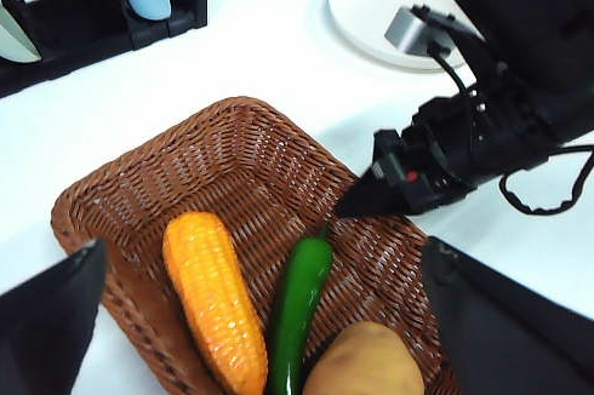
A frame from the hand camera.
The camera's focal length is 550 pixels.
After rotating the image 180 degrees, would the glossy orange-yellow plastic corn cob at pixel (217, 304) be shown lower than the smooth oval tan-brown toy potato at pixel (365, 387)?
Yes
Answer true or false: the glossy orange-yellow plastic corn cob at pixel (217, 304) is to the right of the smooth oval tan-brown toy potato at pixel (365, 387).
False
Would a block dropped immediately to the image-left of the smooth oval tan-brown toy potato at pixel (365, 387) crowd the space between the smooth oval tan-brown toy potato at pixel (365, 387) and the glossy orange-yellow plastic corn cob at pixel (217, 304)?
Yes
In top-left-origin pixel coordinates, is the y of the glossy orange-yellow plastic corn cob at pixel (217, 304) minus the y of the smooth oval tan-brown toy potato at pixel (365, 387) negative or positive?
Negative
